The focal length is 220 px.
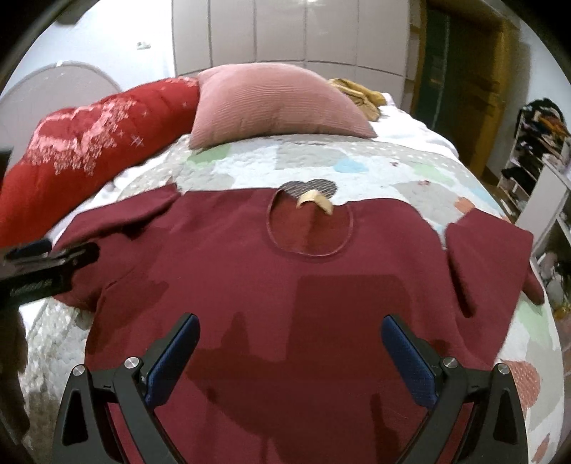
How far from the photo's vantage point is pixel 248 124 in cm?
36.3

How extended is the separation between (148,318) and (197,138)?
0.327 metres

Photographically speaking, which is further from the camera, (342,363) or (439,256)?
(439,256)

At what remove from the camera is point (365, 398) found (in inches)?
4.42

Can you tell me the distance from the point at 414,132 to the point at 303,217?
0.580 m

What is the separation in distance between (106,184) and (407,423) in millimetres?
581

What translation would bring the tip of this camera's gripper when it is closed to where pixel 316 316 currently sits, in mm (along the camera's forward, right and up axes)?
(30, 21, -11)

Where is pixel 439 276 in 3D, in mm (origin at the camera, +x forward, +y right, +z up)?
(153, 129, -20)

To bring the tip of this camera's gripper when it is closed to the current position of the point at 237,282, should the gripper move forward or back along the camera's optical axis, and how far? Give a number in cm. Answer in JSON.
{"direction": "forward", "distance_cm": 4.9}

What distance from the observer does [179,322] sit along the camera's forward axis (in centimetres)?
9.2

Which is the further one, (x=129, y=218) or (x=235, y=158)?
(x=235, y=158)

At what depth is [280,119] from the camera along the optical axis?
0.381 m

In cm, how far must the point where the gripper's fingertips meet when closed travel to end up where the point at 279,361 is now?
3.8

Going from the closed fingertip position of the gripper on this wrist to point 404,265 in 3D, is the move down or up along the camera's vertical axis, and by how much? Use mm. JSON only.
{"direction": "up", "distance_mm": 26}

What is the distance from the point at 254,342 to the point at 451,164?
55.6cm

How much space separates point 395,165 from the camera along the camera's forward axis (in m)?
0.353

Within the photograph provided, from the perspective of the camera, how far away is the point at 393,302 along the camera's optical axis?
15.4cm

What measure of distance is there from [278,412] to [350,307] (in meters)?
0.093

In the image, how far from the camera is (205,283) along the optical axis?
0.580 ft

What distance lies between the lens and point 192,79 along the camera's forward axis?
1.609 feet

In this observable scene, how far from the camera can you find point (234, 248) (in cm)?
20.5

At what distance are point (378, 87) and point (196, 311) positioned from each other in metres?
2.071

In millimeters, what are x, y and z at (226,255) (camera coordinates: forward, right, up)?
(199, -56, -2)

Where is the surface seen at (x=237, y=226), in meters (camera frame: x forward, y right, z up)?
(0.226, -0.051, 0.028)

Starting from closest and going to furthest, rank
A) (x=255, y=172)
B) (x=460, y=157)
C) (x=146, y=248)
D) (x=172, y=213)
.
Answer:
(x=146, y=248)
(x=172, y=213)
(x=255, y=172)
(x=460, y=157)

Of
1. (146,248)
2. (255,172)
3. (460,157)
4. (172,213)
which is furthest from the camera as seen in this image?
(460,157)

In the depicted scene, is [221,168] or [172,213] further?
[221,168]
